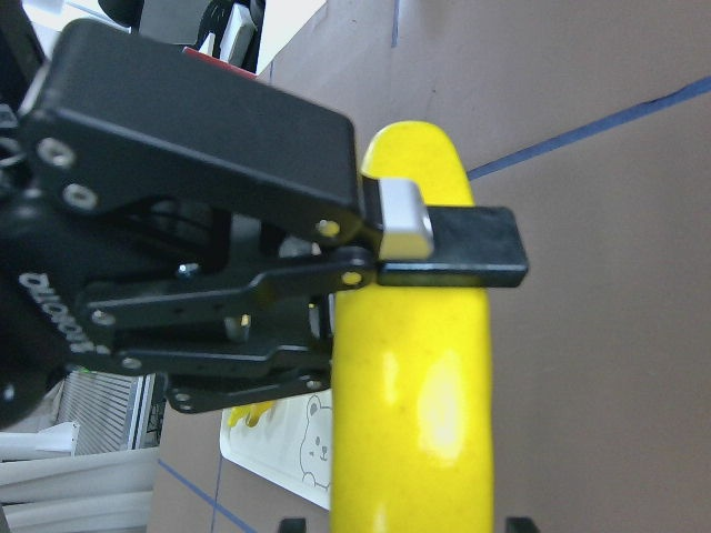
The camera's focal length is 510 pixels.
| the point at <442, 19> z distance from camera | 0.54 m |
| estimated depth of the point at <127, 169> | 0.09 m |
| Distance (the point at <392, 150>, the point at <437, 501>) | 0.10 m |
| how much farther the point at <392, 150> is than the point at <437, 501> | 0.04 m |
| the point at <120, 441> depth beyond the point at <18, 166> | 1.58 m |
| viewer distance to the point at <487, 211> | 0.14 m |
